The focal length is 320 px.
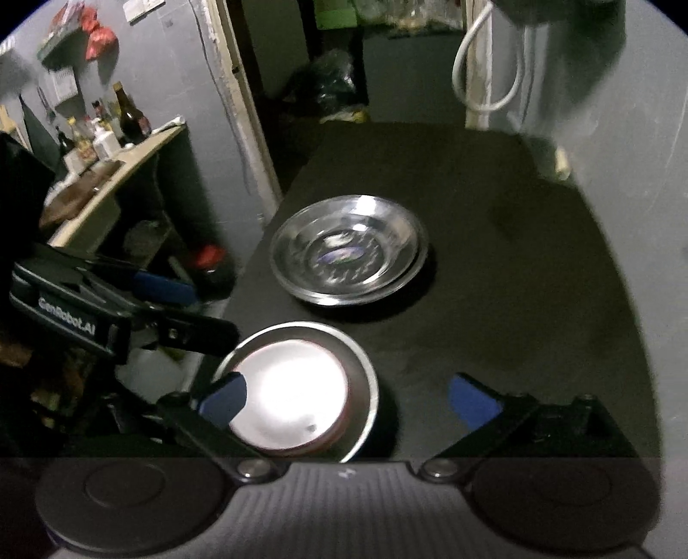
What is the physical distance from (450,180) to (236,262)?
49.92 inches

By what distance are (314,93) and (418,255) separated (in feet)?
5.65

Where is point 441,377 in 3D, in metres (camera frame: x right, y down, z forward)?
(0.084, 0.072, 0.276)

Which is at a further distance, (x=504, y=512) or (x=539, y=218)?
(x=539, y=218)

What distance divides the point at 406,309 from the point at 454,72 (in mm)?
636

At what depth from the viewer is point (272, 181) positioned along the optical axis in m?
1.14

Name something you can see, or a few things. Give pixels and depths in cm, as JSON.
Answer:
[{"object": "steel bowl", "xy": [297, 396], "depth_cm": 22.5}, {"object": "red-lidded jar", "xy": [211, 262], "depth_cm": 127.9}, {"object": "black table", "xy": [516, 280], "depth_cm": 33.1}]

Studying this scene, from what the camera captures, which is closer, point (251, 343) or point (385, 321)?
point (251, 343)

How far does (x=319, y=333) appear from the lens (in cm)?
26.2

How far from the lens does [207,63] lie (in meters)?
0.72

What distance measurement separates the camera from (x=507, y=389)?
25.8 cm

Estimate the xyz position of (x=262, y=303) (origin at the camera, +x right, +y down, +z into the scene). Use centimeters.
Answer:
(-10.0, 0.6, 35.5)

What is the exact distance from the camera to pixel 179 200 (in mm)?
1206

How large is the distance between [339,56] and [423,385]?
199.0 centimetres

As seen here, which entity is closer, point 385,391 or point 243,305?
point 385,391

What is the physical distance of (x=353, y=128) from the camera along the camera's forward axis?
625mm

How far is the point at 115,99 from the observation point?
0.76 meters

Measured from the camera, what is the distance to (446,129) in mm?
585
